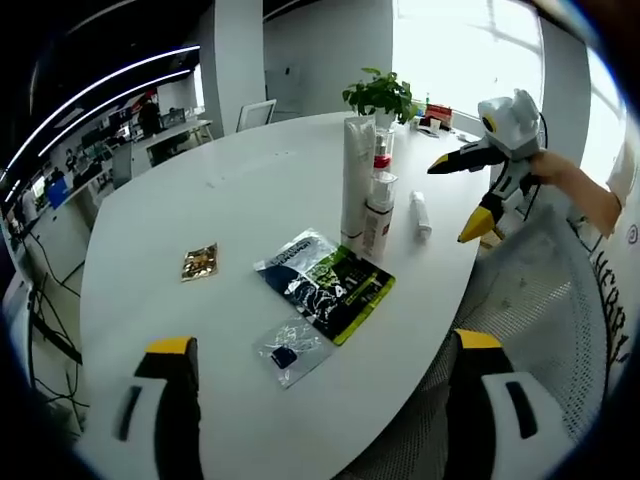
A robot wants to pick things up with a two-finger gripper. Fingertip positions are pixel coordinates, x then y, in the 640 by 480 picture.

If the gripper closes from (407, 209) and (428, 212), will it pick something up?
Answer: Yes

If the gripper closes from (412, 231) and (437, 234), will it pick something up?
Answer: No

